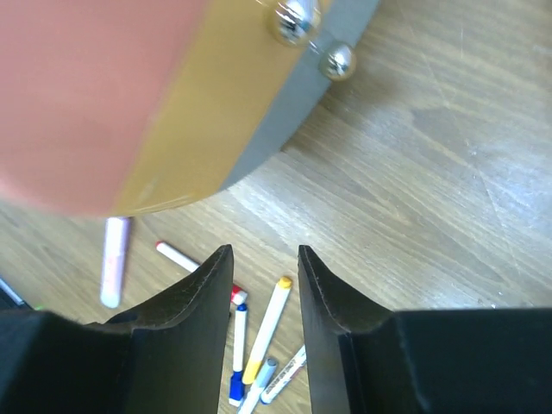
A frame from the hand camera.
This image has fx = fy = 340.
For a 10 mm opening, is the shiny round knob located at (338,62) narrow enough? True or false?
false

